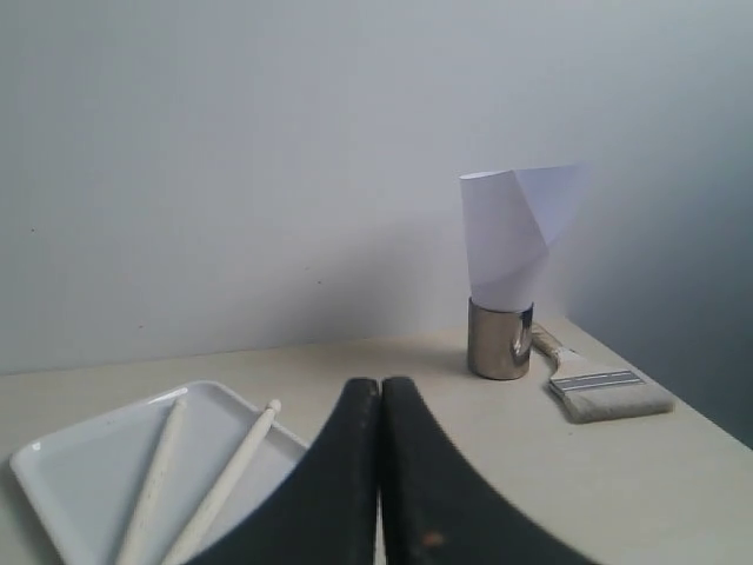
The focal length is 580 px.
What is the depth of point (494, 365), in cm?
62.1
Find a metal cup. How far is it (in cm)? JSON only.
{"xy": [500, 337], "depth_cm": 60.9}
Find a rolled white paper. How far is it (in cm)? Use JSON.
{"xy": [514, 233], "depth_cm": 54.4}
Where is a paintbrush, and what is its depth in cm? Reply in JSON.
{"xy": [600, 390], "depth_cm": 58.0}
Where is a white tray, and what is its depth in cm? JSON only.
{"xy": [65, 477], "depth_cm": 48.1}
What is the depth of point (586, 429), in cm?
54.1
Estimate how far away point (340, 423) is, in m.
0.10
